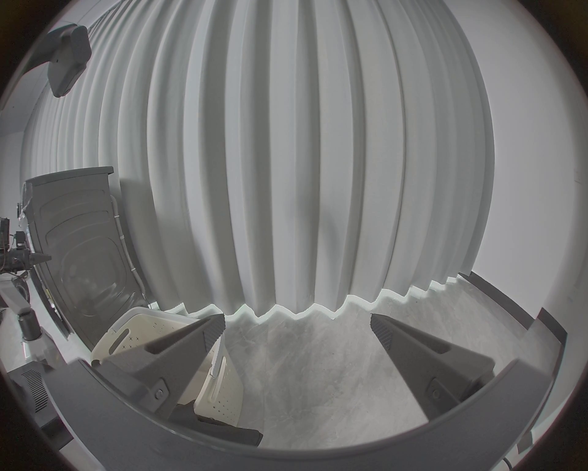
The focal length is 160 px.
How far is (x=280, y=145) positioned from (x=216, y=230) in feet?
1.440

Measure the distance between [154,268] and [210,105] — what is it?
2.716 ft

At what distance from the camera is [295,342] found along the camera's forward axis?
25.79 inches

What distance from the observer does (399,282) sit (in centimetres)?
83.6

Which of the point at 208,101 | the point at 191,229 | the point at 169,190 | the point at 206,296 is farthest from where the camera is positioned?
the point at 206,296

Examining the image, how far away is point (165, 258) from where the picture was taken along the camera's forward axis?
71.5 cm

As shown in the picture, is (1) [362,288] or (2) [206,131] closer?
(2) [206,131]

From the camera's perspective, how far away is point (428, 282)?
836mm

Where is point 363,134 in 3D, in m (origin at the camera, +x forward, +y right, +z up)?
(0.589, 0.299, 0.437)

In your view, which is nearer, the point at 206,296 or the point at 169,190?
the point at 169,190

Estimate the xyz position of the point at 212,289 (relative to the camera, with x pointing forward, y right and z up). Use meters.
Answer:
(0.776, -0.442, -0.290)

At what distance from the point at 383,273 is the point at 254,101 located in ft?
3.299

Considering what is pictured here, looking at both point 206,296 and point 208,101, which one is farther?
point 206,296

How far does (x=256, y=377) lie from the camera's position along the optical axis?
489mm

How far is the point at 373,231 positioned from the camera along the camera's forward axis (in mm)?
726

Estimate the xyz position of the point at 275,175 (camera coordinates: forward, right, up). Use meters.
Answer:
(0.627, -0.075, 0.243)

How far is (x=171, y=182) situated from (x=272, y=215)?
482 mm

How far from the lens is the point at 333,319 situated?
775mm

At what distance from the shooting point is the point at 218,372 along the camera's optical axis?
25.6 centimetres

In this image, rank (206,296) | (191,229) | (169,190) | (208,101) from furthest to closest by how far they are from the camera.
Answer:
(206,296) > (191,229) > (169,190) > (208,101)

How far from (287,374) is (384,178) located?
36.15 inches

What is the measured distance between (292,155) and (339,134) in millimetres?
207

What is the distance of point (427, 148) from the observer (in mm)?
570
